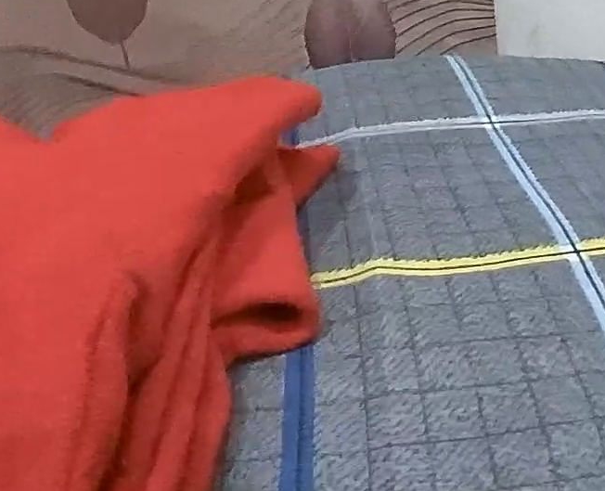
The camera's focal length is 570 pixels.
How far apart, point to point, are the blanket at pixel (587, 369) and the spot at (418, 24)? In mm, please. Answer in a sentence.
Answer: Between the blanket at pixel (587, 369) and the spot at (418, 24), the distance is 250 millimetres.
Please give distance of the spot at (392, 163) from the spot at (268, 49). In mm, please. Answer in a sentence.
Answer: The distance from the spot at (392, 163) to the spot at (268, 49) is 138 millimetres.
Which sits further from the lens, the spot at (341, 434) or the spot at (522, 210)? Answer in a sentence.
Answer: Of the spot at (522, 210) and the spot at (341, 434), the one sitting further away is the spot at (522, 210).
